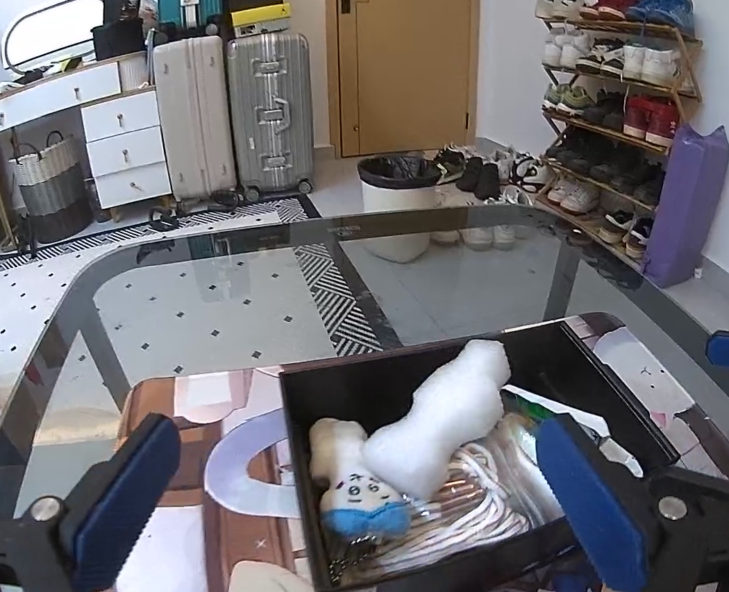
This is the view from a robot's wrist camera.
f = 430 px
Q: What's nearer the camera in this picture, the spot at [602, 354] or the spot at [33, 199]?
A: spot at [602, 354]
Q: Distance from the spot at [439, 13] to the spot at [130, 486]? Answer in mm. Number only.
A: 2629
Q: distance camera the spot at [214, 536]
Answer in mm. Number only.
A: 202
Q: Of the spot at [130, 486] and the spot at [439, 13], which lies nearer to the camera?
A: spot at [130, 486]
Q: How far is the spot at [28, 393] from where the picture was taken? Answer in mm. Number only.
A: 283
